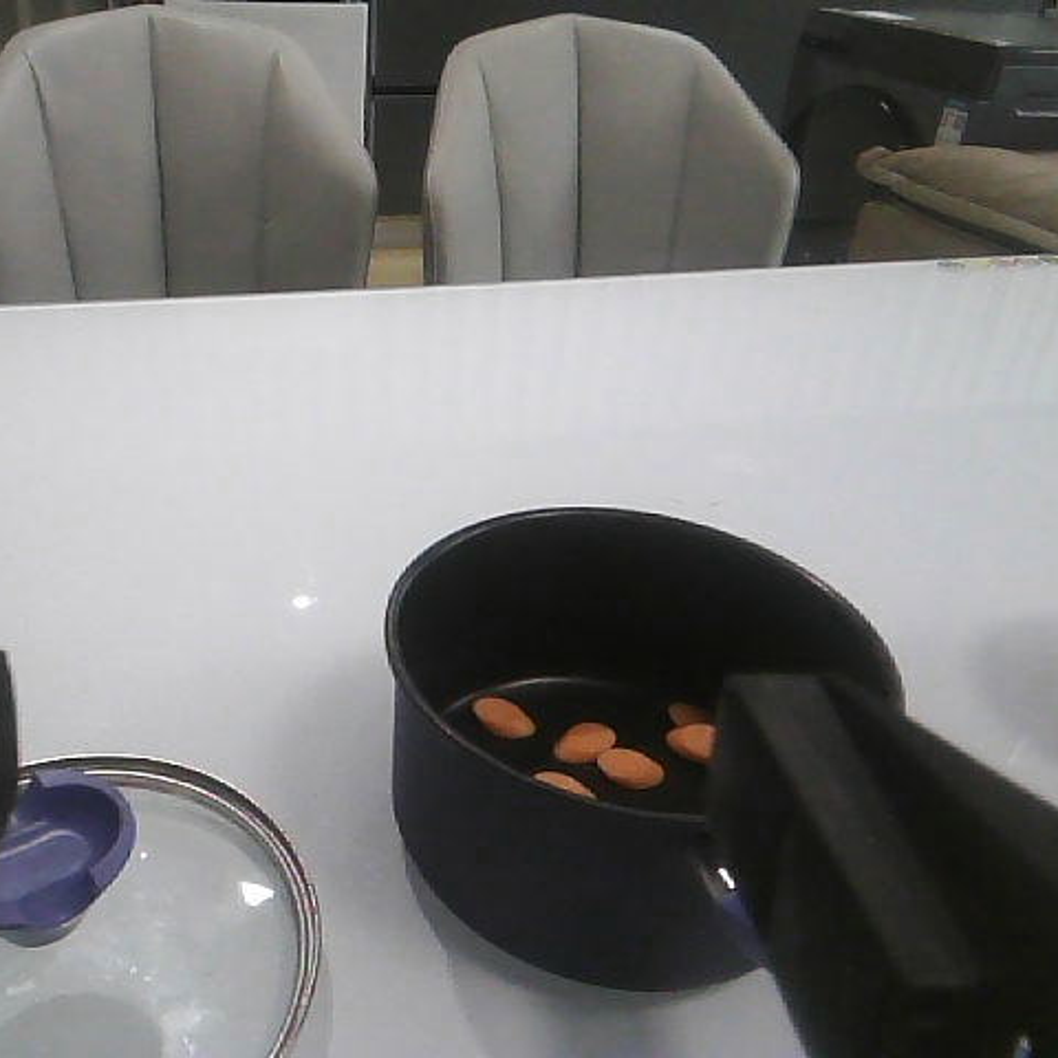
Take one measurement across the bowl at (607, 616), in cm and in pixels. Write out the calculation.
Real size ≈ 17.4 cm
Edges: (483, 934), (712, 530)
Apparent size = sqrt((712 - 483)^2 + (934 - 530)^2) = 464 px
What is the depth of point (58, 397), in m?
0.724
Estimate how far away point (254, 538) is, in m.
0.580
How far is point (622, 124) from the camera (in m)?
1.374
